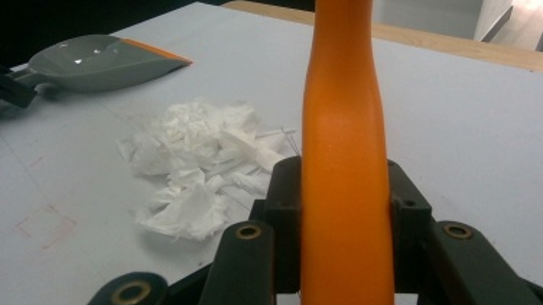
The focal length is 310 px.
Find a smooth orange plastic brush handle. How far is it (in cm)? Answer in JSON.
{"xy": [345, 136], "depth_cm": 8.4}
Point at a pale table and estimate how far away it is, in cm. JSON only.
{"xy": [490, 136], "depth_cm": 25.3}
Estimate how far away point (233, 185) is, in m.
0.239
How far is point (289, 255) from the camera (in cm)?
7.8
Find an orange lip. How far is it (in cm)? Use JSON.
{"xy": [158, 49], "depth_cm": 44.8}
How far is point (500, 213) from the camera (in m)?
0.200
